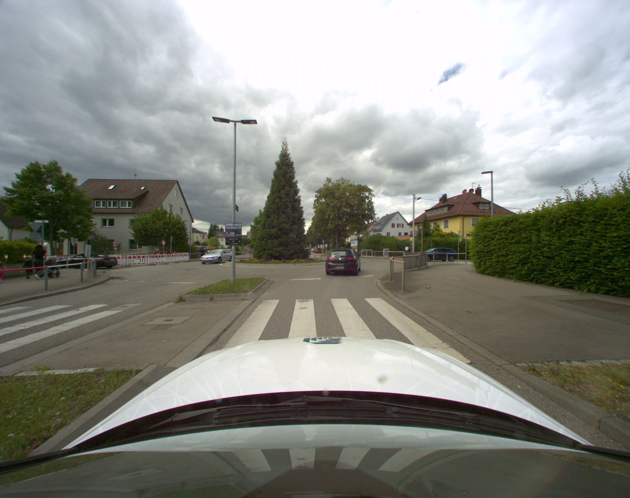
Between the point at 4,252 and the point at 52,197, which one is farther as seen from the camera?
the point at 52,197

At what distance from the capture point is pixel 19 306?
22.2 feet

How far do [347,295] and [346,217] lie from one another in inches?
1410

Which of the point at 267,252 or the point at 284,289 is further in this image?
the point at 267,252

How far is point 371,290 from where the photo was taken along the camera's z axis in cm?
827

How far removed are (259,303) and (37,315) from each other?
5313 millimetres

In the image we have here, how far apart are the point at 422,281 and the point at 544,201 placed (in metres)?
5.16

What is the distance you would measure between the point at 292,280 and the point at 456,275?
25.0 ft

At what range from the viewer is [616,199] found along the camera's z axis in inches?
237

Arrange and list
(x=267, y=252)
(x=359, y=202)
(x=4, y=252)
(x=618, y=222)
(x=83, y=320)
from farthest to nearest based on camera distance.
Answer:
(x=359, y=202) > (x=267, y=252) > (x=4, y=252) > (x=618, y=222) > (x=83, y=320)

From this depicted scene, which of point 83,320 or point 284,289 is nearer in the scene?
point 83,320

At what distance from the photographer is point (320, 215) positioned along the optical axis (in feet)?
147

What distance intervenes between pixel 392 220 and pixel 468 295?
67.6m

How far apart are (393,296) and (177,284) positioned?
9.14 metres

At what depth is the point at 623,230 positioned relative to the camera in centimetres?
573

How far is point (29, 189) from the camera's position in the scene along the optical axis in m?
24.7

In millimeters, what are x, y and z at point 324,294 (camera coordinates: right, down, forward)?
(161, 1494, 7621)

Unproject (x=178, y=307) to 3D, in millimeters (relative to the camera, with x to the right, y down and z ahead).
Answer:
(-3672, 1541, 6125)

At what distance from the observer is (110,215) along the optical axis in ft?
111

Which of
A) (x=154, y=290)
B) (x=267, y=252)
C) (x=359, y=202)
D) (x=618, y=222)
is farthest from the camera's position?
(x=359, y=202)

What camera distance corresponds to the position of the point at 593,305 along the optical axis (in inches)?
213

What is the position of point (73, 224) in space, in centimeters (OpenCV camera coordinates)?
(-2952, -272, 2830)

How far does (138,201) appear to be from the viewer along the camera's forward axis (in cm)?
3508
